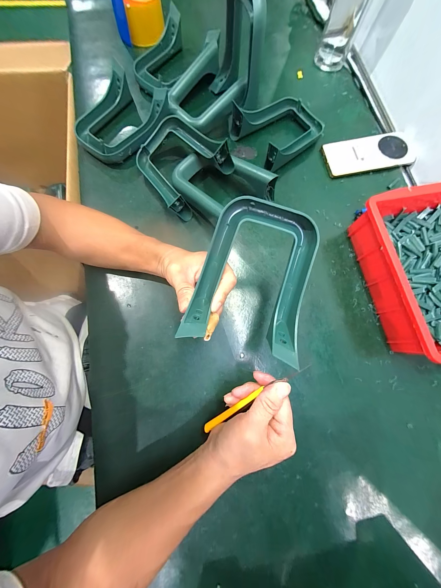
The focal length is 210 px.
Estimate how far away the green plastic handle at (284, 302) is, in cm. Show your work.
Edge pixels: (244, 195), (205, 340)
Real span across the line of sight ≈ 16.6 cm
Span in the image = √((244 − 205)² + (340 − 195)²) = 150 px
Distance from the camera = focal length × real span ÷ span in the image = 210 × 16.6 ÷ 150 = 23.2 cm
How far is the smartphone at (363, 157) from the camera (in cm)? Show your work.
Edge pixels: (325, 161), (413, 146)
Real span across the line of sight ≈ 17.4 cm
Span in the image = √((413 − 325)² + (161 − 146)²) = 89 px
Distance from the camera = focal length × real span ÷ span in the image = 210 × 17.4 ÷ 89 = 41.1 cm
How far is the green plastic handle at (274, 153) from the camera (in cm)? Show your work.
Edge pixels: (229, 133), (323, 133)
Real span across the line of sight ≈ 18.2 cm
Span in the image = 323 − 229 = 94 px
Distance from the camera = focal length × real span ÷ span in the image = 210 × 18.2 ÷ 94 = 40.7 cm
